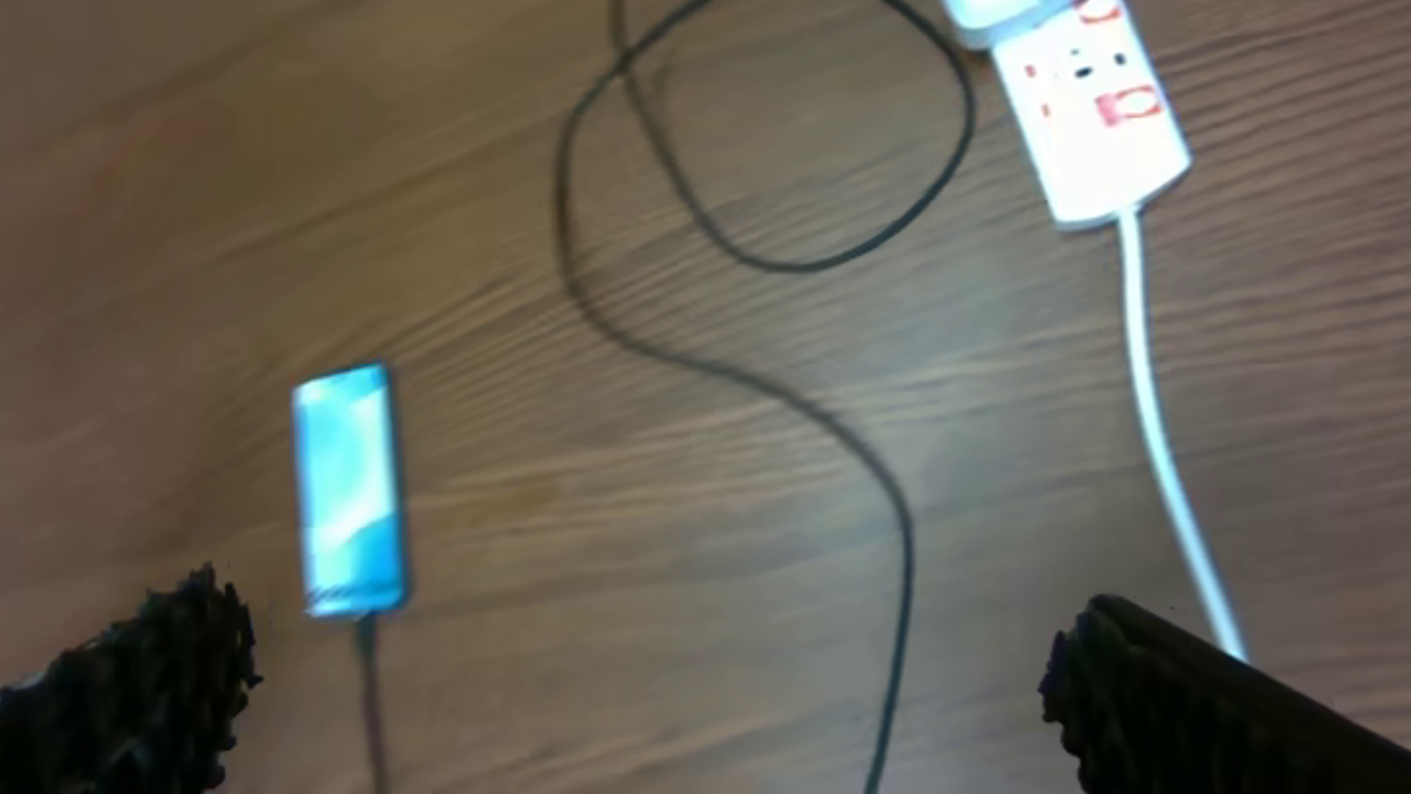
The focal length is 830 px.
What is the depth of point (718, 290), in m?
0.484
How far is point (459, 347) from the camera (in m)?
0.540
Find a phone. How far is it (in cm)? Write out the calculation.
Location: (357, 580)
Opposite edges: (339, 372), (359, 612)
Span in pixels = √((359 - 339)² + (612 - 372)²) = 241 px
Real span ≈ 15.7 cm
Distance from the camera = focal length · real span / span in pixels = 830 · 15.7 / 241 = 54.1 cm
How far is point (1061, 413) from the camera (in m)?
0.411
